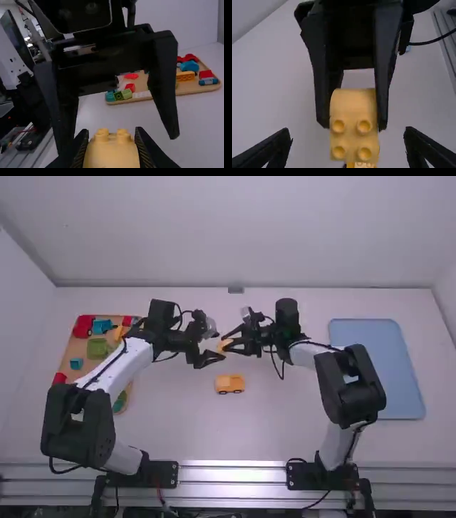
Please tell me the depth of the spot at 366,78 as seen from the camera. Measure in centimetres. -> 38.5 centimeters
The spot at 269,43 vs the block at 354,122, which is nearer the lens? -> the block at 354,122
Depth of the spot at 375,17 from the viewer (centimetres)? -> 9.0 centimeters
Tell me which of the spot at 326,26 and the spot at 240,78 sits nearer to the lens. -> the spot at 326,26
Which one is more distant from the lens: the spot at 245,10 or the spot at 266,130? -> the spot at 245,10
